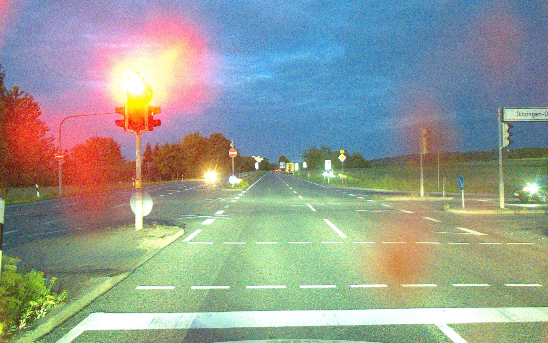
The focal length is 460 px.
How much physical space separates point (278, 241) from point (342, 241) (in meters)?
1.40

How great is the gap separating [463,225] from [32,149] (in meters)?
33.6

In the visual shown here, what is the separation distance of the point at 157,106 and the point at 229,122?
81.0ft

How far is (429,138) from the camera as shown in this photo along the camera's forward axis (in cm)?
2598

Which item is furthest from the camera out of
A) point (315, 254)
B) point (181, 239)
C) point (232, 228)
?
point (232, 228)

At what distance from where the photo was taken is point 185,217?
49.8ft

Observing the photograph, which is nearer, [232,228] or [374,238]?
[374,238]

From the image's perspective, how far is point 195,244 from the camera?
9580 mm

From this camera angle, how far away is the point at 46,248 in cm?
889

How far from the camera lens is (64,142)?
34688mm

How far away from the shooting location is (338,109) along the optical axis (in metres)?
45.5

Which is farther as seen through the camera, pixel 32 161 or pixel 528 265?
pixel 32 161

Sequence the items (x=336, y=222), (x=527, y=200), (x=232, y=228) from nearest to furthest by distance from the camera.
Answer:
(x=232, y=228) → (x=336, y=222) → (x=527, y=200)

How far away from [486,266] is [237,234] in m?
5.66

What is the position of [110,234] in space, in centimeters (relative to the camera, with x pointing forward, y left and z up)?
(1009, 367, -137)

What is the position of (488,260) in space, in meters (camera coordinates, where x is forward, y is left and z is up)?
(8.06, -3.68, -1.53)

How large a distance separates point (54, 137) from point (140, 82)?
27.6m

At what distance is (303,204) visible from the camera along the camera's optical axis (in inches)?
832

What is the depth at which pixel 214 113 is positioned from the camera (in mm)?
34822

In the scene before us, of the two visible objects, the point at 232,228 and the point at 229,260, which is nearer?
the point at 229,260

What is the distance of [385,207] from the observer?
65.2ft

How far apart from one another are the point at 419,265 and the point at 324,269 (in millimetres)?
1632

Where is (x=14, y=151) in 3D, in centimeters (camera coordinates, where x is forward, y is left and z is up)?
(3631, 2079, 131)
